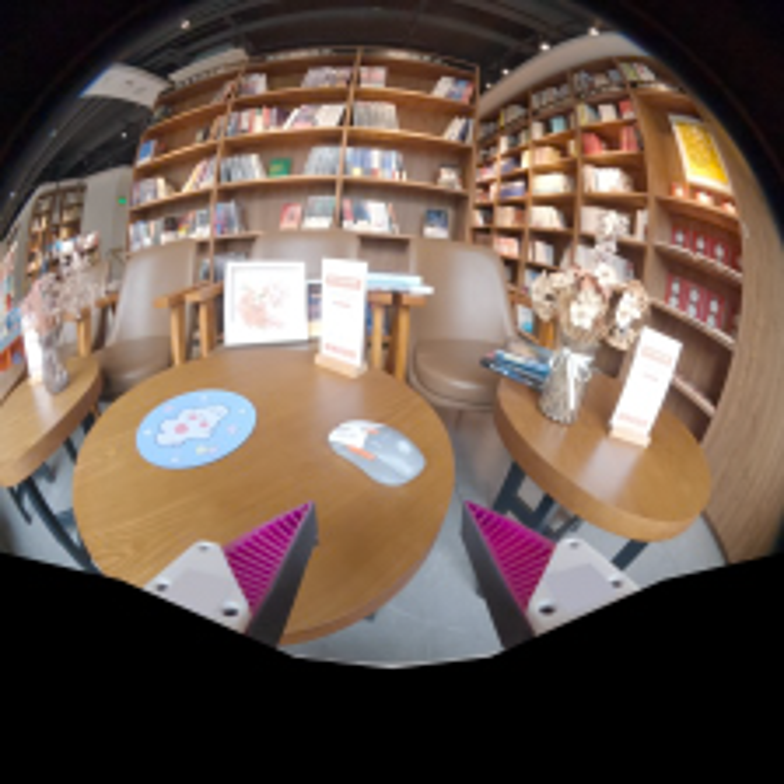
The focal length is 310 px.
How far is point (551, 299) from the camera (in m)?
0.418
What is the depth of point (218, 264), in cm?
171.7
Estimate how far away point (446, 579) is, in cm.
74.3
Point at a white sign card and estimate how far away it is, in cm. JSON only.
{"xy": [642, 407], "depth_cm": 43.6}
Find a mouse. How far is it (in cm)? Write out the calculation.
Pixel: (379, 449)
Endpoints: (363, 472), (393, 429)
Size in pixels = √((393 − 363)² + (472 − 429)²) = 52 px
Actual size ≈ 6.3 cm
Depth = focal length × actual size / size in pixels = 310 × 6.3 / 52 = 37.6 cm
